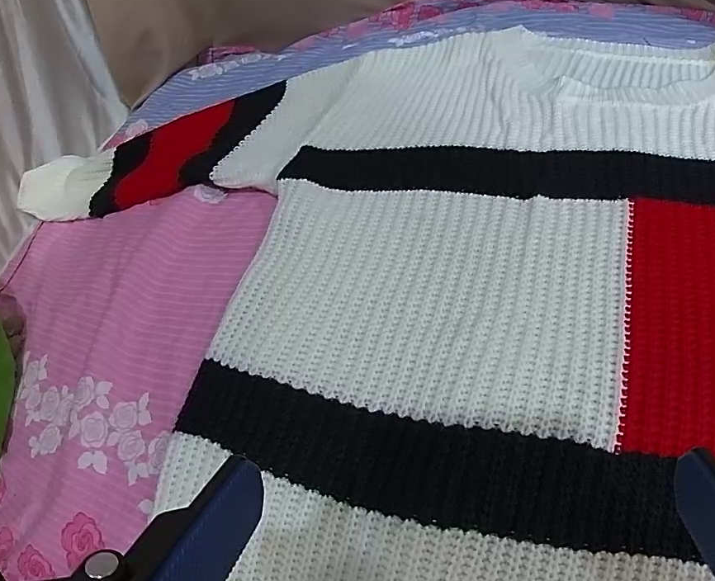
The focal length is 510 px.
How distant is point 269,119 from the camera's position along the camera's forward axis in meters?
0.424

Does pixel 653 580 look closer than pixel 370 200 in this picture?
Yes

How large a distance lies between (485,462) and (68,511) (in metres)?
0.246

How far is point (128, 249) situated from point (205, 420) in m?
0.196

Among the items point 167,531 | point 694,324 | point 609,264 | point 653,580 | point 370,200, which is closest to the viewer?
point 167,531

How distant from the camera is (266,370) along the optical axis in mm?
254

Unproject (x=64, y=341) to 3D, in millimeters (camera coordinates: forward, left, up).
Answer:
(344, 230, -36)

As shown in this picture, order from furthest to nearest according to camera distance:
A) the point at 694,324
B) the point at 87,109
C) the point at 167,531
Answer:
the point at 87,109
the point at 694,324
the point at 167,531

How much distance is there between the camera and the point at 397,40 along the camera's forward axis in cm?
52.5

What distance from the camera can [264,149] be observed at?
391 millimetres

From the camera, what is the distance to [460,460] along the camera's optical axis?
0.635 ft

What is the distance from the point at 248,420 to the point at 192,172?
0.828 ft

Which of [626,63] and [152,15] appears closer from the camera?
[626,63]

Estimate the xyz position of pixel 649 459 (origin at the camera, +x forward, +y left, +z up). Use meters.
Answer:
(0.163, -0.110, -0.066)

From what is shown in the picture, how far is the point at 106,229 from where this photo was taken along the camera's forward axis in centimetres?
42.1

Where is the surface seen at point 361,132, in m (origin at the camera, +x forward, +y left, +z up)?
(0.361, 0.000, 0.116)

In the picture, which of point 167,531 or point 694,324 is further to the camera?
point 694,324

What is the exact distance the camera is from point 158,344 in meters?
0.303

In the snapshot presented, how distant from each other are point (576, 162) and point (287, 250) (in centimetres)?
18.0

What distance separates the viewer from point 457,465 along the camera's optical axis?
0.192 m

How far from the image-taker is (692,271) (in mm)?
201

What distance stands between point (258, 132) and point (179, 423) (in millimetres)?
259

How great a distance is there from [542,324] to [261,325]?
0.483 ft
